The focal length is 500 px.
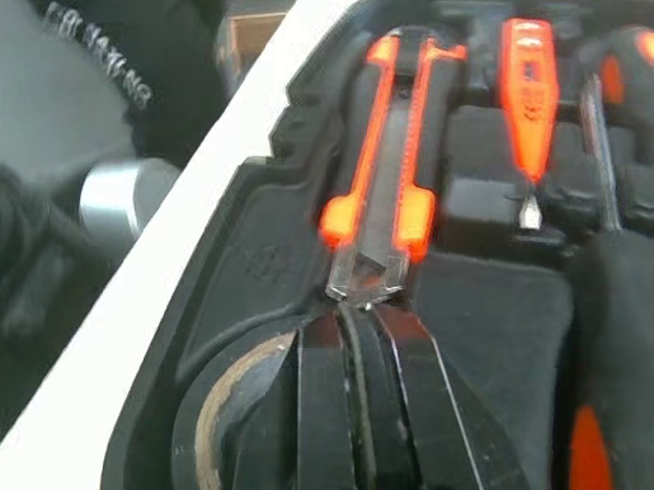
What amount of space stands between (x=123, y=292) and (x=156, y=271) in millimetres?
10

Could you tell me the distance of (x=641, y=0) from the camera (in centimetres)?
19.8

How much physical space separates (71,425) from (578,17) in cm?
22.7

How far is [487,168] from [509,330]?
0.051 m

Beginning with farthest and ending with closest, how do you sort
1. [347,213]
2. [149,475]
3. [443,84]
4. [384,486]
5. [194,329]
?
[443,84] → [347,213] → [194,329] → [149,475] → [384,486]

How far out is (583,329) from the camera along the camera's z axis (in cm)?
10.1

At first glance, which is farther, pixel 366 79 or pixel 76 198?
pixel 76 198

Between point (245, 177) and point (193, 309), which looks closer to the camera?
point (193, 309)

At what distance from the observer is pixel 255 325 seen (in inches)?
4.39

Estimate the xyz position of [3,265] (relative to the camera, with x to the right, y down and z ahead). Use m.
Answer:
(-0.147, 0.010, 0.226)

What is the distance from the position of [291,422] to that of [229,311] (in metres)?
0.055

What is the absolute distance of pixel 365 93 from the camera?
0.590ft

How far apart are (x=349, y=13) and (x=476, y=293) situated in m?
0.149

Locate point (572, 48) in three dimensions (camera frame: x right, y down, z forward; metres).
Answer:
(0.094, -0.075, 0.193)

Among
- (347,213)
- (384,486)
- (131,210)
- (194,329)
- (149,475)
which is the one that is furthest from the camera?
(131,210)

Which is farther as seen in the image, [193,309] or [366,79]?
[366,79]

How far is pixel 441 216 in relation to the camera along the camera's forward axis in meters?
0.133

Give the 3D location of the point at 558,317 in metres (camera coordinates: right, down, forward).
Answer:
(0.051, 0.016, 0.108)

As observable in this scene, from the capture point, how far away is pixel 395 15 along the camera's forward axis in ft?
0.732

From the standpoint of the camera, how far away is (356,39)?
0.677ft

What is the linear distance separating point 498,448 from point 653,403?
1.46 inches

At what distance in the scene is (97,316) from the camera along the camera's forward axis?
0.129 metres

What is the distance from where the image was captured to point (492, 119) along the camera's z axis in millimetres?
155
